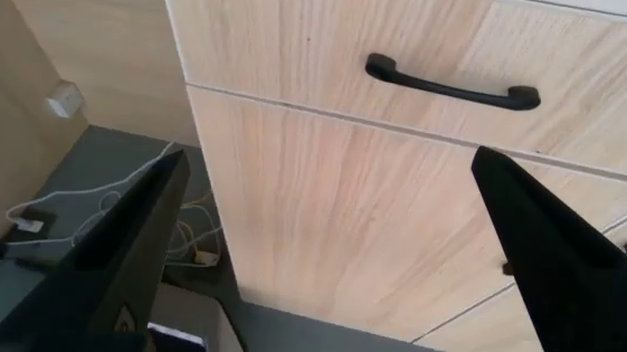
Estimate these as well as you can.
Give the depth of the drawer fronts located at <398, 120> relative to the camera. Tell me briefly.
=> The camera is 36.7cm from the drawer fronts located at <398, 120>.
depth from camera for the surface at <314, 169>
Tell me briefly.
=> That's 46.2cm.
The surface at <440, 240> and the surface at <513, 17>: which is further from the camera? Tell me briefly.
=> The surface at <440, 240> is deeper.
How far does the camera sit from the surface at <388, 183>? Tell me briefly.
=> 45.4cm.
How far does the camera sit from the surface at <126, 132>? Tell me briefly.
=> The camera is 134.6cm from the surface at <126, 132>.
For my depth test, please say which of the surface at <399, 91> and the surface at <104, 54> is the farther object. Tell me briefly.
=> That would be the surface at <104, 54>.
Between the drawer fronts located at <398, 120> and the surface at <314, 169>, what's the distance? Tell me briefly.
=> Just about 13.5cm.
